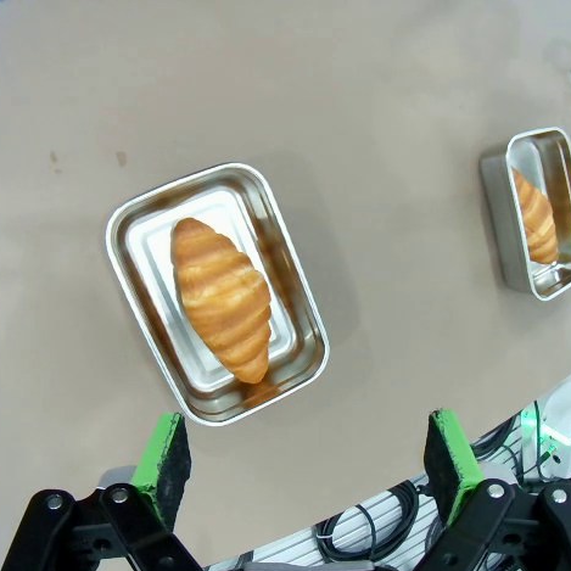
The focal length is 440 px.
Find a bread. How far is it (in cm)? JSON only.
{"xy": [224, 294], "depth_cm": 32.8}
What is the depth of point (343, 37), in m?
0.376
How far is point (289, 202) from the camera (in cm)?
38.2
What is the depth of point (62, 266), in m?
0.326
